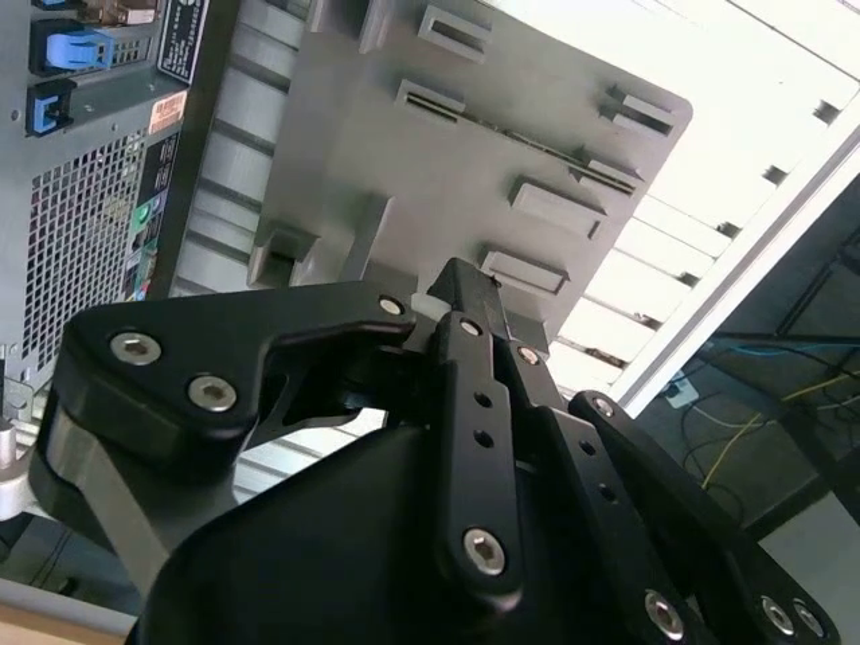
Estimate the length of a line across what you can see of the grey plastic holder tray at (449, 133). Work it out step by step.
Real size ≈ 21.5 cm
Edge pixels: (284, 116), (634, 207)
Size in pixels = √((634 - 284)² + (207 - 116)²) = 362 px
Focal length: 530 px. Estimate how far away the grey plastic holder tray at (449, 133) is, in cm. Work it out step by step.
Depth = focal length × real size / size in pixels = 530 × 21.5 / 362 = 31.5 cm
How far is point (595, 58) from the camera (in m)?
0.284
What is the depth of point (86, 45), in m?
0.177
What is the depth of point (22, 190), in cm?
18.6
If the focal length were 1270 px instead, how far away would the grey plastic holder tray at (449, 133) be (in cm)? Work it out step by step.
Depth = focal length × real size / size in pixels = 1270 × 21.5 / 362 = 75.4 cm
